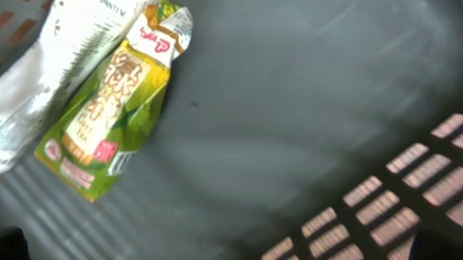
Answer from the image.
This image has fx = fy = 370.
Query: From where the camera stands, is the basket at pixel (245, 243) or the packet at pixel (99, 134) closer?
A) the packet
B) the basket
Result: A)
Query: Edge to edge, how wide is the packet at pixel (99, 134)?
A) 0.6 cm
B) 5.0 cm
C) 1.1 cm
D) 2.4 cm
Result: B)
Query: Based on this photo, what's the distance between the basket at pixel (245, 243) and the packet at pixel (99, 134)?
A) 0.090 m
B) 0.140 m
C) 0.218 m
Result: B)
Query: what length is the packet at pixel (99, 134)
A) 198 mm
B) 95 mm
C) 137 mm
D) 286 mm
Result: C)
